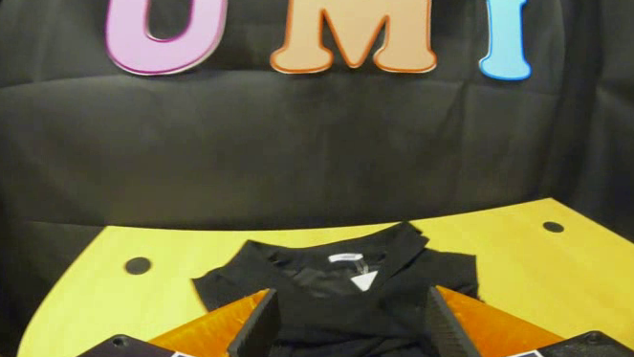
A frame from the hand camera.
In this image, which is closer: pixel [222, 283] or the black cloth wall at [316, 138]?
pixel [222, 283]
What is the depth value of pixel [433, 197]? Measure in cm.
63.9
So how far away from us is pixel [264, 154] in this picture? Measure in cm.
56.5
